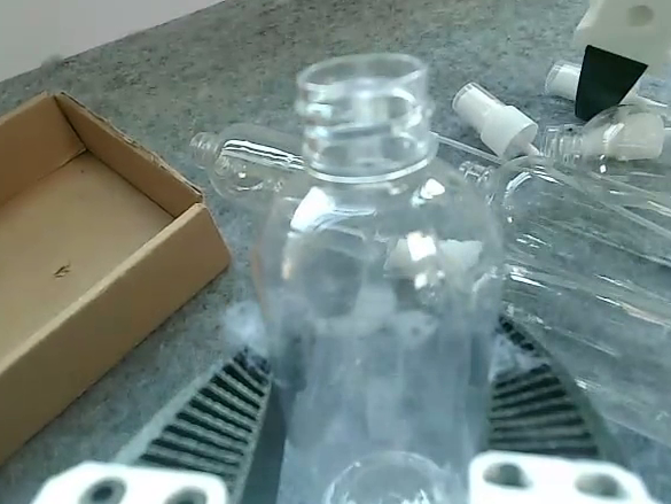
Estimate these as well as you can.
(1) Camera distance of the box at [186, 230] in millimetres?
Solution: about 209 millimeters
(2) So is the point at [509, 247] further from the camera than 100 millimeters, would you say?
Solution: yes
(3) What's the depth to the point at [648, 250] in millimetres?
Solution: about 217 millimeters
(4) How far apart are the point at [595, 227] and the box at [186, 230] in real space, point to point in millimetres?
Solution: about 175 millimeters
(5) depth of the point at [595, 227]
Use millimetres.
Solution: about 228 millimeters
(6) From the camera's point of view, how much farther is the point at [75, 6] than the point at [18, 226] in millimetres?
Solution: about 88 millimeters
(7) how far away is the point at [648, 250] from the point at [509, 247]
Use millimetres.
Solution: about 55 millimeters
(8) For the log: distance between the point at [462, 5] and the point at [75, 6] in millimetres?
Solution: about 275 millimeters
